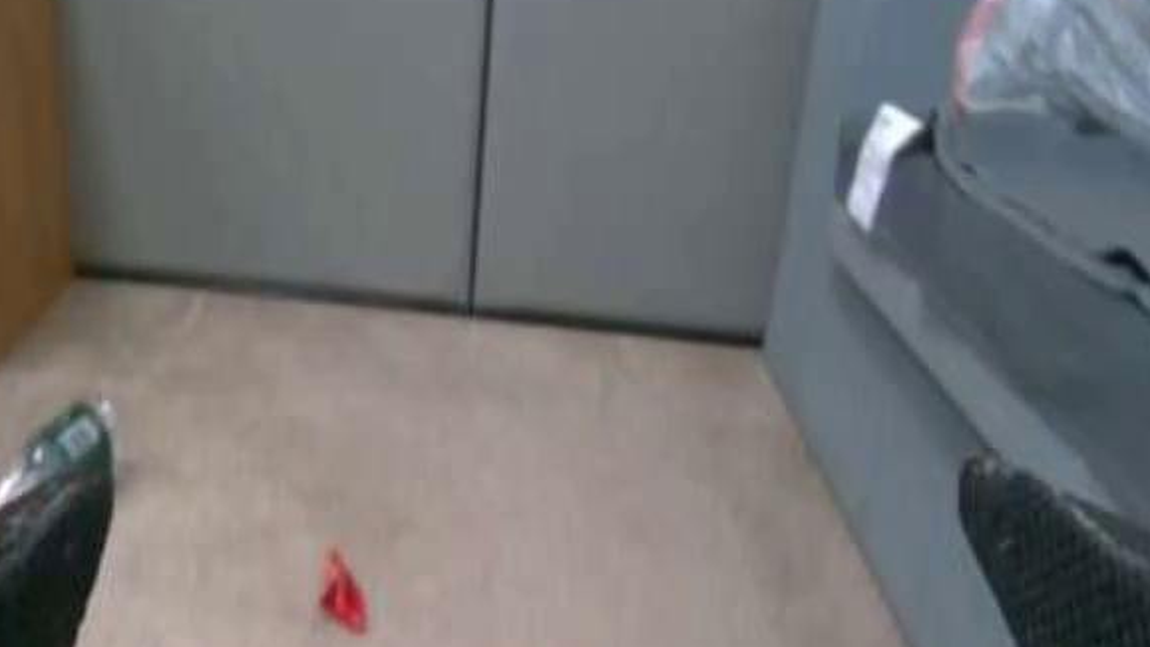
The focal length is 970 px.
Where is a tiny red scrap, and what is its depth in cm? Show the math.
Pixel: (343, 600)
Edge pixels: (325, 571), (363, 634)
Apparent size = sqrt((363 - 325)^2 + (634 - 571)^2) = 74 px
True size: about 5.9 cm
Distance = focal length * true size / apparent size = 970 * 5.9 / 74 = 77.3 cm
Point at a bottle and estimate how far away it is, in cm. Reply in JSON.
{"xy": [76, 431], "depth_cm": 90.7}
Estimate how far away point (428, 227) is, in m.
1.366
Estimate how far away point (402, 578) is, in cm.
86.9
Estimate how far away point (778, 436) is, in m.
1.149
